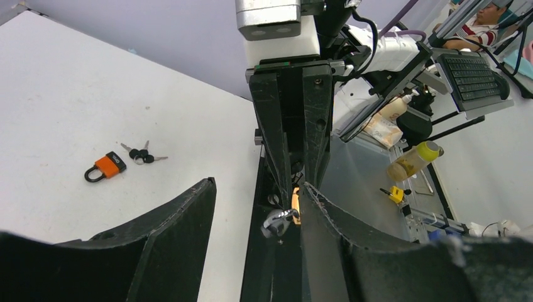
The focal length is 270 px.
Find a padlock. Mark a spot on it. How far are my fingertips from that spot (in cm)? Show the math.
Where the fingertips would meet: pixel (255, 185), depth ≈ 14.9 cm
Padlock: pixel (110, 163), depth ≈ 54.8 cm
Forward = object depth - fingertip depth = 54.8 - 14.9 = 39.9 cm
Right of the fingertips ≈ -30.9 cm
Down from the fingertips ≈ 0.2 cm
Straight-line distance = √(forward² + right² + down²) = √(39.9² + (-30.9)² + 0.2²) = 50.5 cm
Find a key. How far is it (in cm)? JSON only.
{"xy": [134, 152], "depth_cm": 59.8}
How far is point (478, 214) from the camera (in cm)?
209.3
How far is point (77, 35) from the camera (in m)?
0.73
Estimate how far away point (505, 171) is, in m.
2.00
